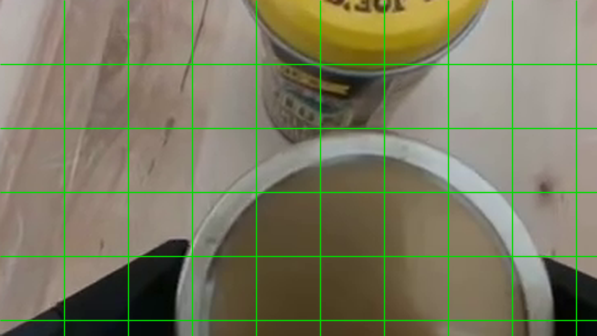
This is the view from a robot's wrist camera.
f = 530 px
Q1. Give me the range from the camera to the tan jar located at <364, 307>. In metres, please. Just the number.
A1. 0.076

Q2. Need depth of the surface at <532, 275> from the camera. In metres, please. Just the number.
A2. 0.080

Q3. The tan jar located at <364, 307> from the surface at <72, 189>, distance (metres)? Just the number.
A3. 0.150

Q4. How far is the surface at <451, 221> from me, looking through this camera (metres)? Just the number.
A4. 0.079

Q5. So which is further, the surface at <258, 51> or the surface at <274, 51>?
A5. surface at <258, 51>

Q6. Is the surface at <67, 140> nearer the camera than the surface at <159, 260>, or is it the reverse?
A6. surface at <159, 260>

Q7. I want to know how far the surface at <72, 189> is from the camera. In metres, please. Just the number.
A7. 0.193

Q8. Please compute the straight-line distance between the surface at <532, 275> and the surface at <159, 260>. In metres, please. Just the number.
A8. 0.063

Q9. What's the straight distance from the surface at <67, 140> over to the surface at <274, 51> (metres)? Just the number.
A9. 0.122

